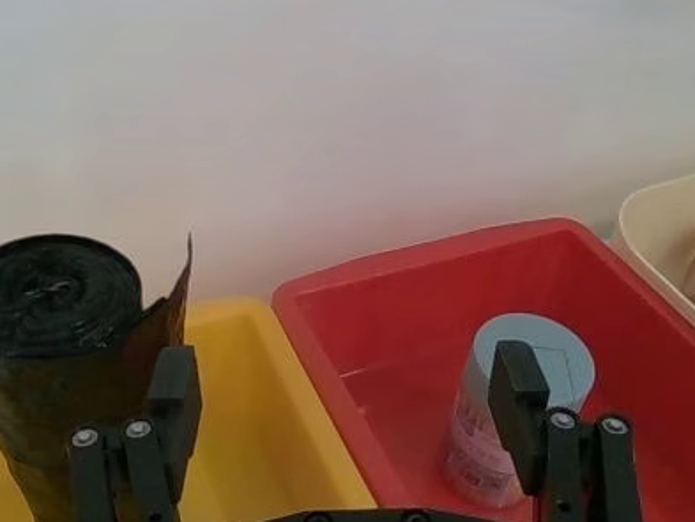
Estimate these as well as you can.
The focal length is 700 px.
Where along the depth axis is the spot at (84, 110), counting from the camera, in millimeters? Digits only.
274

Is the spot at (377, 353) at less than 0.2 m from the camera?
no

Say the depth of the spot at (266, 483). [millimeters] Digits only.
328

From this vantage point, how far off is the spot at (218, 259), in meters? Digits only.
0.349

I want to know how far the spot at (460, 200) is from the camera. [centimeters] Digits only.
40.5

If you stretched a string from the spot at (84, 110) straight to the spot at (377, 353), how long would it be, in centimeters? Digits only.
19.6

